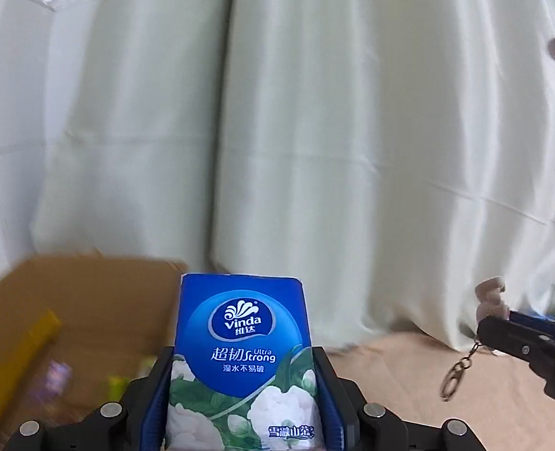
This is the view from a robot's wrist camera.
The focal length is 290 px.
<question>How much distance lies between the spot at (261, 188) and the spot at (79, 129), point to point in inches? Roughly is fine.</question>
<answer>9</answer>
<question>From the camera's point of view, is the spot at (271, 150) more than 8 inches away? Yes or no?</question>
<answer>Yes</answer>
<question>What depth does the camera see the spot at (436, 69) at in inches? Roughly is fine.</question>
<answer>13</answer>
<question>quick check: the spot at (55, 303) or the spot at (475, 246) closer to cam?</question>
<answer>spot at (55, 303)</answer>
